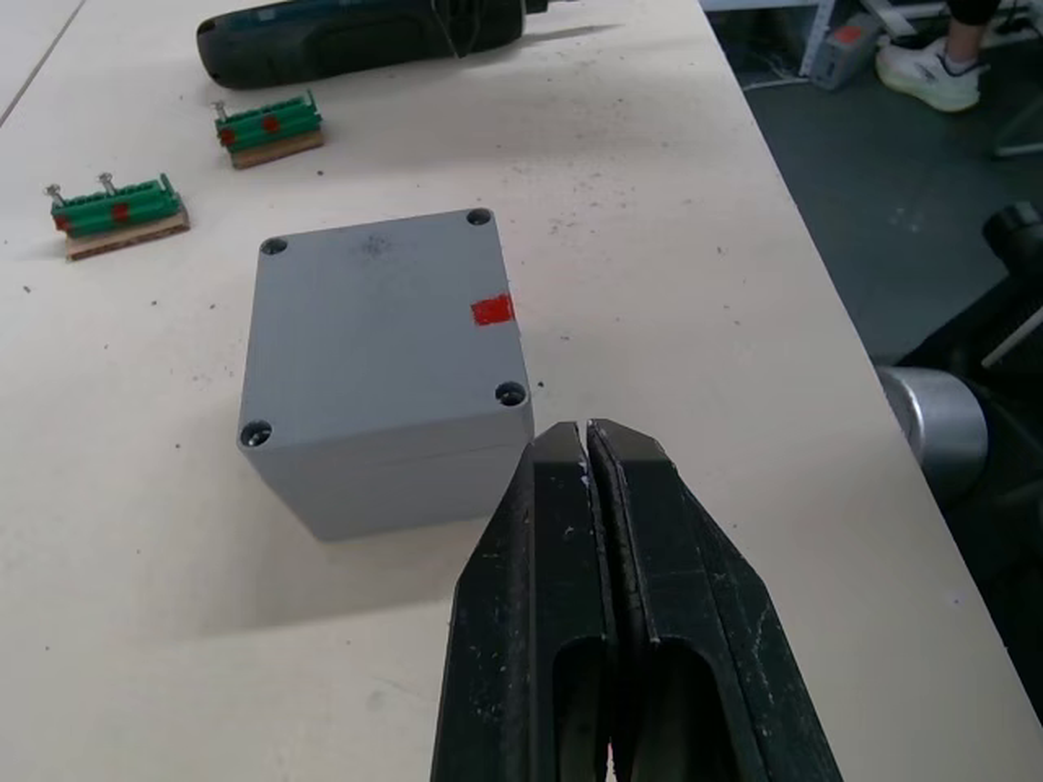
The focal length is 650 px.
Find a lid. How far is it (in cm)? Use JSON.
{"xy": [378, 318], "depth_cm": 17.2}
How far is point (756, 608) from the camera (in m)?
0.063
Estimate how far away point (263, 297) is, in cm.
17.8
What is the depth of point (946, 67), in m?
1.417
